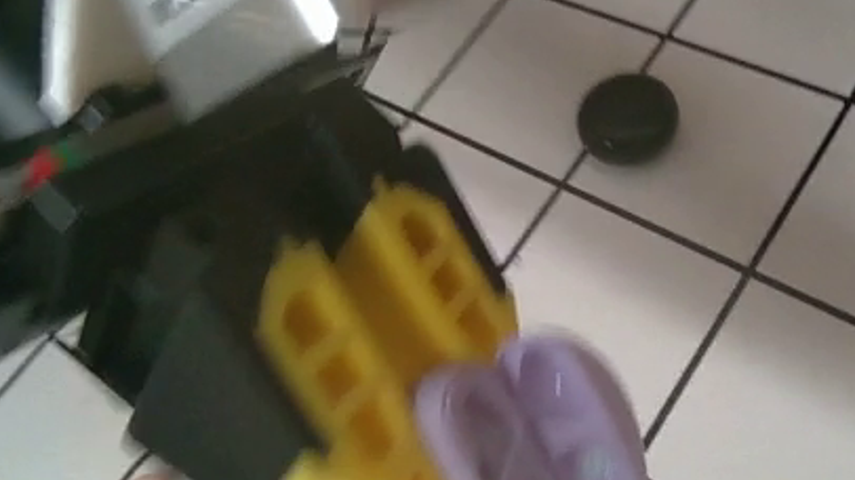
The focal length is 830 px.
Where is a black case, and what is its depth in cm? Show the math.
Location: (626, 116)
Endpoints: (578, 118), (679, 118)
Size in the image = 679 − 578 = 101 px
Physical size ≈ 4.8 cm
Distance = focal length × physical size ÷ size in the image = 830 × 4.8 ÷ 101 = 39.4 cm
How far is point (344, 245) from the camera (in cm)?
16.4
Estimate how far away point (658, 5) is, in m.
0.44
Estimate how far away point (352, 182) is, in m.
0.16
